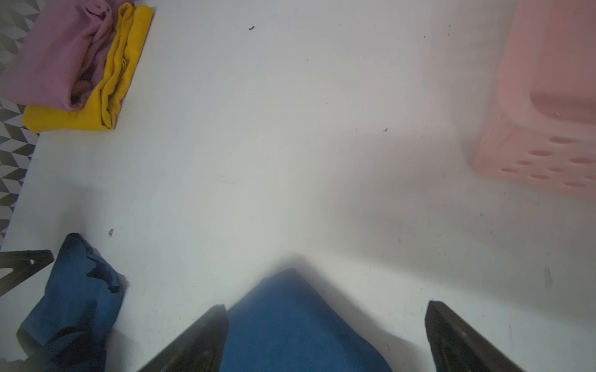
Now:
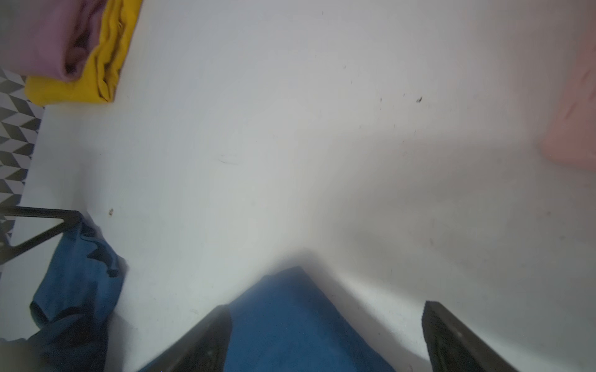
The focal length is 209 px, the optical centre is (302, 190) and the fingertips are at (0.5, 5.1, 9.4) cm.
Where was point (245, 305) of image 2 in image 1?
[246, 307]
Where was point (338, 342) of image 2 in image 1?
[328, 327]
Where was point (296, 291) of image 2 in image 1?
[291, 290]
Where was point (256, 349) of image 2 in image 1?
[256, 345]
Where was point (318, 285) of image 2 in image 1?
[310, 283]
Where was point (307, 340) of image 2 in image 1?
[301, 331]
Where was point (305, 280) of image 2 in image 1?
[299, 280]
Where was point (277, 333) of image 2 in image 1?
[275, 328]
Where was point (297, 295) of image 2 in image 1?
[292, 293]
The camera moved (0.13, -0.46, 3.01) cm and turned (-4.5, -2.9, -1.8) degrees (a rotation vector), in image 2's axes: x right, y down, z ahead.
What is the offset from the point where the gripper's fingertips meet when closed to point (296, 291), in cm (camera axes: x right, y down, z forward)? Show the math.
In image 1: (291, 290)
Lens distortion: small
Without the rotation = (291, 290) rotated by (4.5, 2.9, 1.8) degrees = (299, 270)
Disparity in y = 270 - 291 = -21 px
Pixels from centre = 270 - 190 = 80 px
Depth = (focal length * move down - pixels from centre * move ahead) / disparity = (209 * (-0.46) - 80 * 3.01) / (-21) = (-96.14 - 240.8) / (-21) = -336.94 / (-21) = 16.0 cm
Right of the camera ~ -0.5 cm
Down from the camera ~ 7.3 cm
Offset = (right, down, depth) - fingertips = (-0.5, 7.3, 16.0) - (0.5, 5.1, 9.4) = (-1.0, 2.2, 6.6) cm
Would closing now pinch that exact spot? no
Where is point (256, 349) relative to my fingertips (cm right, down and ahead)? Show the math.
In image 1: (256, 345)
Lens distortion: small
Without the rotation = (256, 345) rotated by (4.5, 2.9, 1.8) degrees = (265, 318)
Disparity in y = 318 - 349 = -31 px
Pixels from centre = 318 - 190 = 128 px
Depth = (focal length * move down - pixels from centre * move ahead) / disparity = (209 * (-0.46) - 128 * 3.01) / (-31) = (-96.14 - 385.28) / (-31) = -481.42 / (-31) = 15.5 cm
Right of the camera ~ -3.5 cm
Down from the camera ~ 11.1 cm
Offset = (right, down, depth) - fingertips = (-3.5, 11.1, 15.5) - (0.5, 5.1, 9.4) = (-4.0, 6.0, 6.1) cm
Would closing now pinch that exact spot? no
